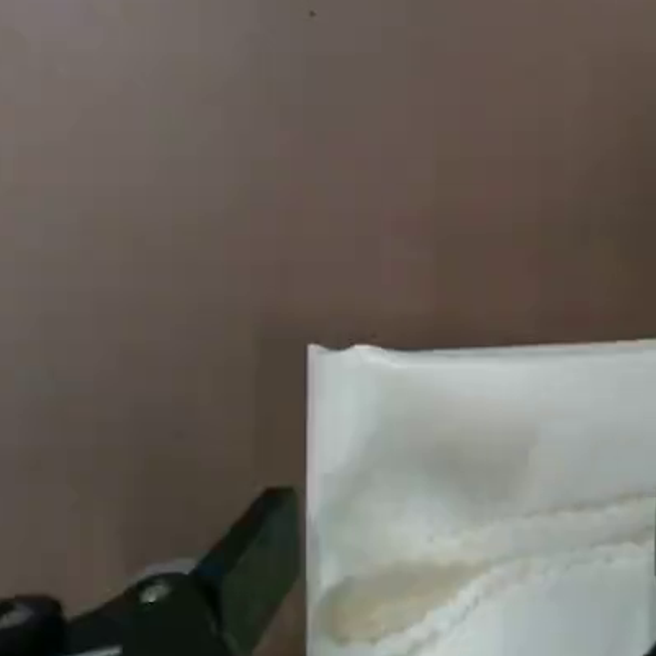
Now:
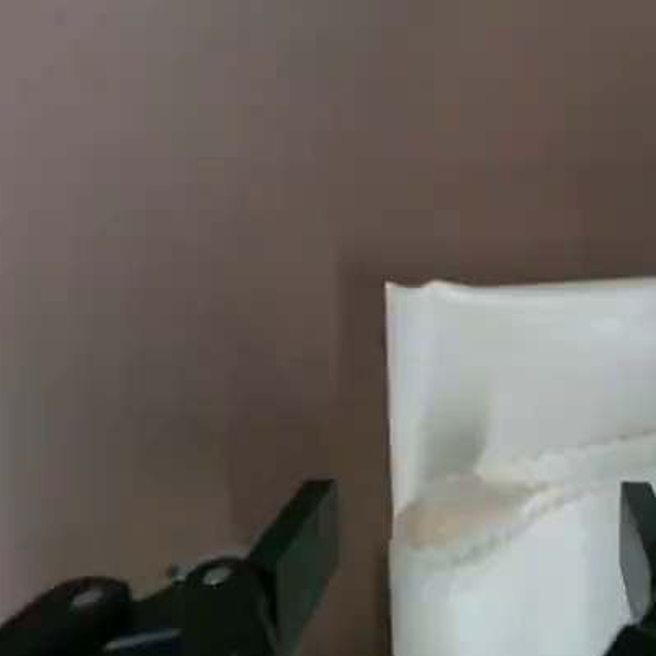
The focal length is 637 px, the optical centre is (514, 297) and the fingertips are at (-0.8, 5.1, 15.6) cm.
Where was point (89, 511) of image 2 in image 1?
out of view
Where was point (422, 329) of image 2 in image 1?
[346, 394]
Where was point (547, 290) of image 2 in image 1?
[489, 356]
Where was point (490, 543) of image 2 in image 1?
[426, 632]
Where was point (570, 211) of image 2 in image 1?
[510, 273]
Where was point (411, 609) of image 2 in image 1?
out of view
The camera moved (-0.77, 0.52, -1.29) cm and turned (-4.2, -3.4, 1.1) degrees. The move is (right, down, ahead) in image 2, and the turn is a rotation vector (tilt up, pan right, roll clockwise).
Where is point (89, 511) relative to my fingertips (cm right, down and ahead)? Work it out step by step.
Same point in image 1: out of view, so can't triangulate
Depth ≈ 16.7 cm
Right of the camera ≈ -11.3 cm
Down from the camera ≈ 5.7 cm
Offset = (right, down, depth) - fingertips = (-11.3, 5.7, 16.7) - (-0.8, 5.1, 15.6) = (-10.5, 0.6, 1.1) cm
If I closed now, would that point be between the fingertips? no
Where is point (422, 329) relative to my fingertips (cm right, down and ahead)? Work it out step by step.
Same point in image 1: (346, 394)
Lens distortion: small
Corrected for the turn = (346, 394) rotated by (4.2, 3.4, -1.1) degrees = (389, 348)
Shift in x = 389 - 422 = -33 px
Pixels from centre = 389 - 514 = -125 px
Depth = (focal length × move right - pixels from centre × move ahead) / shift = (637 × (-0.77) - (-125) × (-1.29)) / (-33) = (-490.49 - 161.25) / (-33) = -651.74 / (-33) = 19.7 cm
Right of the camera = (x - centre x) × depth / focal length = (422 - 514) × 19.7 / 637 = -2.8 cm
Down from the camera = (y - centre y) × depth / focal length = (329 - 297) × 19.7 / 637 = 1.0 cm
Offset = (right, down, depth) - fingertips = (-2.8, 1.0, 19.7) - (-0.8, 5.1, 15.6) = (-2.0, -4.1, 4.1) cm
If I closed now, would that point be between the fingertips? no
